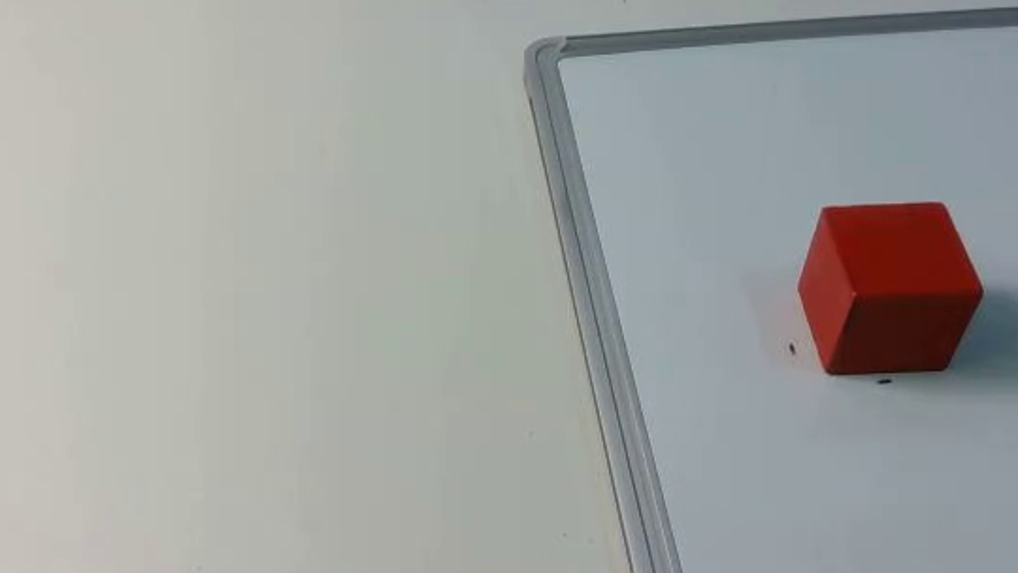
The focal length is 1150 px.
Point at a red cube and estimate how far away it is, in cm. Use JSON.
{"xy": [888, 287], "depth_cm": 44.1}
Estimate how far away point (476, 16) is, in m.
0.67
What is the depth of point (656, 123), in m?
0.59
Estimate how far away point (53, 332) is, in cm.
51.3
